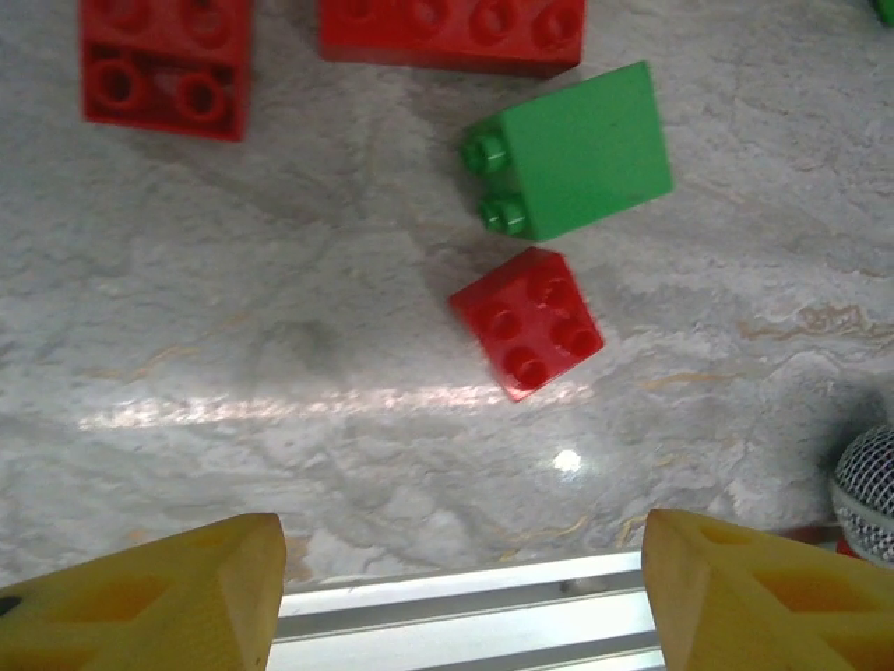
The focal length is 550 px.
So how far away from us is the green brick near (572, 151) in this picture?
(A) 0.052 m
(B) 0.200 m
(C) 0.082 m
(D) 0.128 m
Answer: (D) 0.128 m
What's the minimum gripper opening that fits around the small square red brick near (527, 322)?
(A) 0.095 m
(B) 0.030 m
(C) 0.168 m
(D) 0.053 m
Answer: (B) 0.030 m
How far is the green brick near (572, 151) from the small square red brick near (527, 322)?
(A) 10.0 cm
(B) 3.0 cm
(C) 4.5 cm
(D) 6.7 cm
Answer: (C) 4.5 cm
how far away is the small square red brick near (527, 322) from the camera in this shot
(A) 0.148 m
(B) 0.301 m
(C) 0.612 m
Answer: (A) 0.148 m
